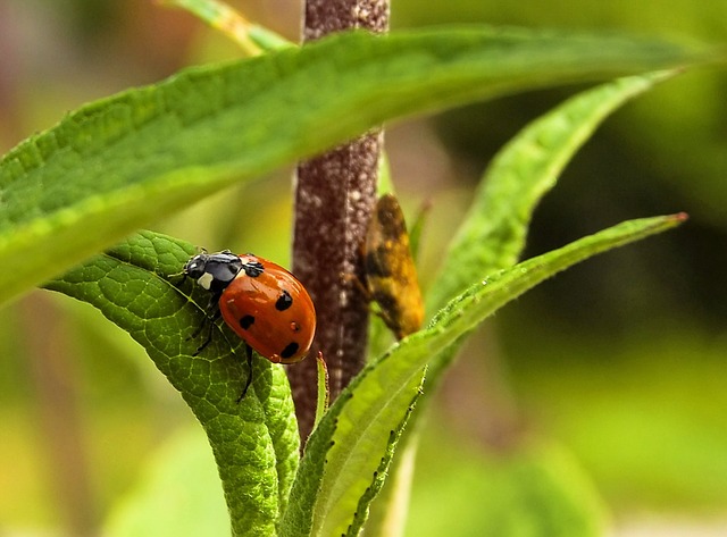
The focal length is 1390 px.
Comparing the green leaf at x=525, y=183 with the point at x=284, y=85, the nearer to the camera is the point at x=284, y=85.
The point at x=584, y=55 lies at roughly 4 centimeters from the camera.
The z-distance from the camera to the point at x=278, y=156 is 4 centimeters.
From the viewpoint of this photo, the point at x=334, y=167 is 6 centimeters away.
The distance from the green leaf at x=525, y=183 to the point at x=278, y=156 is 3 centimeters.
